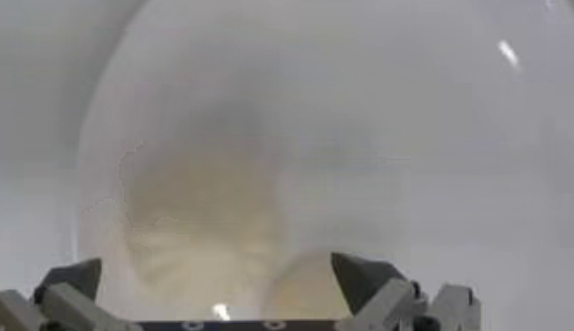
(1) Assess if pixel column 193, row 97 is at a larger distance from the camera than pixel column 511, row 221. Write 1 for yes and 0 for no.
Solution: 0
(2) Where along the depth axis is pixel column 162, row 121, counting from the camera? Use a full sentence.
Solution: The estimated depth of pixel column 162, row 121 from the camera is 29.0 centimeters.
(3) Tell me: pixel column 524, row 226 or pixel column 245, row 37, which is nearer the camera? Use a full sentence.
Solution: Between pixel column 245, row 37 and pixel column 524, row 226, the nearer to the camera turns out to be pixel column 245, row 37.
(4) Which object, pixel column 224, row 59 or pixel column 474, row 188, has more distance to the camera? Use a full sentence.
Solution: Comparing how far pixel column 224, row 59 and pixel column 474, row 188 are from the camera, the farther is pixel column 474, row 188.
